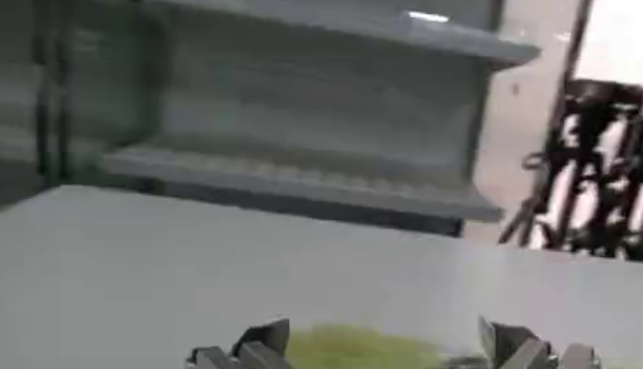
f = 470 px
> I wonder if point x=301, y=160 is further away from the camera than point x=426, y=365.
yep
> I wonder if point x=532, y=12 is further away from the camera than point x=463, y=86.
nope
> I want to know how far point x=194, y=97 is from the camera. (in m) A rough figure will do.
1.4
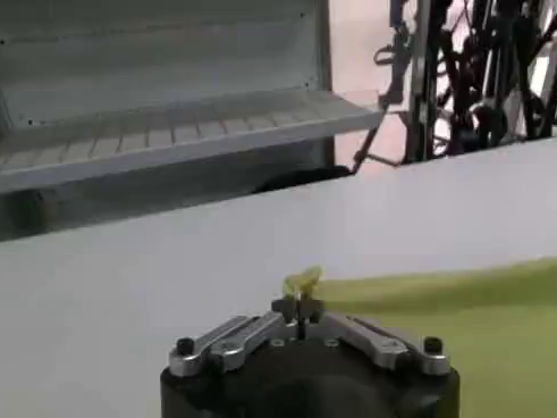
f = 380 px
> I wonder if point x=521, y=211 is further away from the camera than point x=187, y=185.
nope
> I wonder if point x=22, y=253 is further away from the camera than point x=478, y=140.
nope
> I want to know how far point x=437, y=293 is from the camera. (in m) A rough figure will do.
0.2
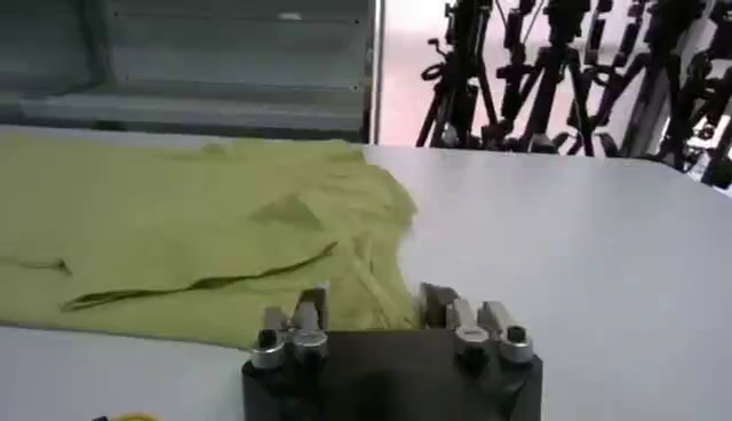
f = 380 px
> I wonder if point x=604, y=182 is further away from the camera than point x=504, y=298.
yep
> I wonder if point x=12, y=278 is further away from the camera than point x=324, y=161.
nope
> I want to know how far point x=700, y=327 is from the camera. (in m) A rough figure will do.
0.2
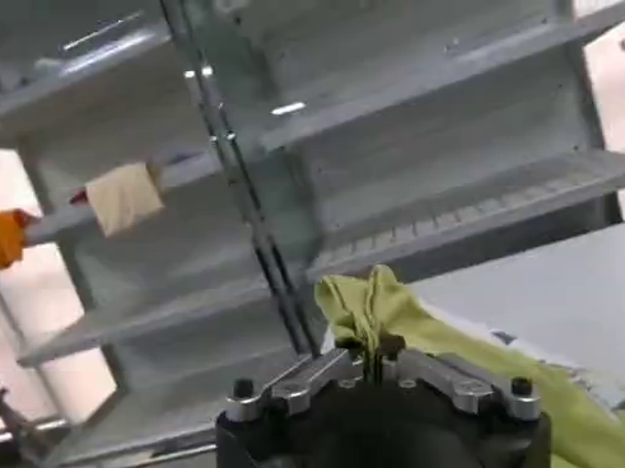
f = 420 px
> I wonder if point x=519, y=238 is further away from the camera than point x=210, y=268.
nope
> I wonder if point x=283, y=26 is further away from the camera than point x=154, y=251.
nope
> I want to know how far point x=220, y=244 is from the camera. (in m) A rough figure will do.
1.5
